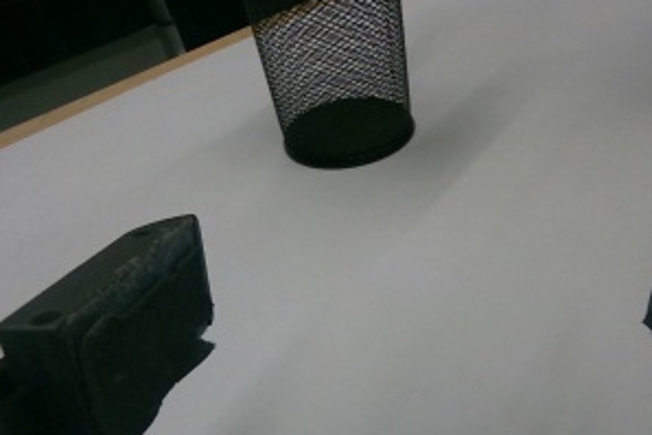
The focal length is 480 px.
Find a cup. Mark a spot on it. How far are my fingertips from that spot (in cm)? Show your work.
Where the fingertips would meet: pixel (439, 282), depth ≈ 11.2 cm
Cup: pixel (331, 77), depth ≈ 24.9 cm
Forward = object depth - fingertip depth = 24.9 - 11.2 = 13.7 cm
Right of the fingertips ≈ -4.3 cm
Down from the fingertips ≈ -10.0 cm
Straight-line distance = √(forward² + right² + down²) = √(13.7² + (-4.3)² + (-10.0)²) = 17.5 cm
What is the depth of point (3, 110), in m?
1.381
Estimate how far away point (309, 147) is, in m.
0.275
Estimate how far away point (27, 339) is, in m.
0.059
